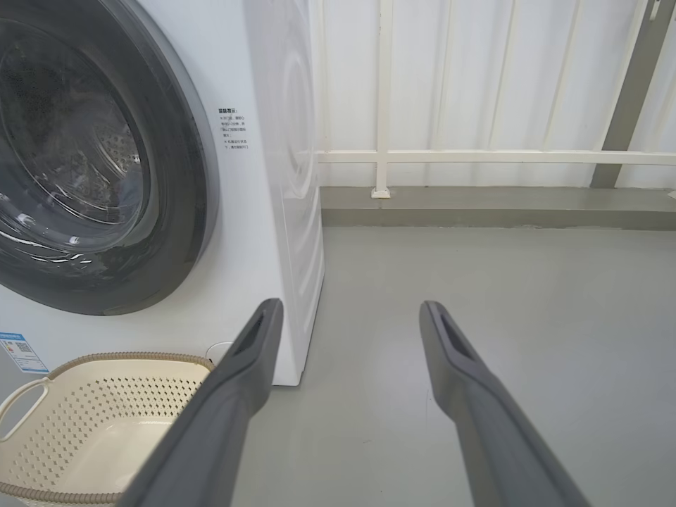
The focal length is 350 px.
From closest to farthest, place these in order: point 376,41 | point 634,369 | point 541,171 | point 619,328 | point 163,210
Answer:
point 163,210
point 634,369
point 619,328
point 376,41
point 541,171

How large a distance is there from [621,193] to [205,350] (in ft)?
4.959

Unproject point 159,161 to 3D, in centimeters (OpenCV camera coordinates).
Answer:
(-20.3, -10.4, 39.1)

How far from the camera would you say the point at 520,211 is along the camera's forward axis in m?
1.220

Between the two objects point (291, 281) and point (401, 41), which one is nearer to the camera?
point (291, 281)

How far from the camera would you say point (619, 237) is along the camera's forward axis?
1108 millimetres

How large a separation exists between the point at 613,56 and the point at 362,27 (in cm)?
80.7

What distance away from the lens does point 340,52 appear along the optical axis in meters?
1.055

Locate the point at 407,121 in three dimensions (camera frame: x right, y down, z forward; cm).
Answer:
(23.5, -44.9, 117.6)

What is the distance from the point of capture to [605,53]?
1.058 metres

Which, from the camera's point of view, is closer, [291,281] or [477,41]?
[291,281]

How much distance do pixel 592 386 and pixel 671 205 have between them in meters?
0.956

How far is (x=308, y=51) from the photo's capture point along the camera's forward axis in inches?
24.34

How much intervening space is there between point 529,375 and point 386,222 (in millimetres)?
743

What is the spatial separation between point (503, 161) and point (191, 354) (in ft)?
3.761

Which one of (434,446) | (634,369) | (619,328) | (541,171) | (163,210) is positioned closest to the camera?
(163,210)

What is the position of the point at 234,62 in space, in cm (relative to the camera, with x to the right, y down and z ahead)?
(-10.9, -20.2, 36.3)

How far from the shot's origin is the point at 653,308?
794 mm

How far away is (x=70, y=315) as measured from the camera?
56.9 cm

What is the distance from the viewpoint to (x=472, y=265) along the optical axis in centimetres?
101.8

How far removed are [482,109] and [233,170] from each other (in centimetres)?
102.2

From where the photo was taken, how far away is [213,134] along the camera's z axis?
40.3 cm
